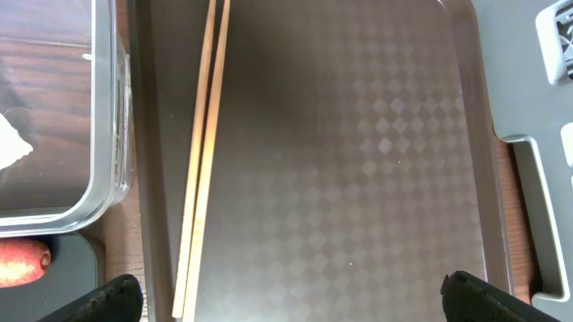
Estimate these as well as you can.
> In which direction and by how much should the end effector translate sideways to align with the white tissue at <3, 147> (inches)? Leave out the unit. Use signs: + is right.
-6.9
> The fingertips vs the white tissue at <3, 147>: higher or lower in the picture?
lower
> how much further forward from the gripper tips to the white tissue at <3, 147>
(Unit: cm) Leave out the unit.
10.9
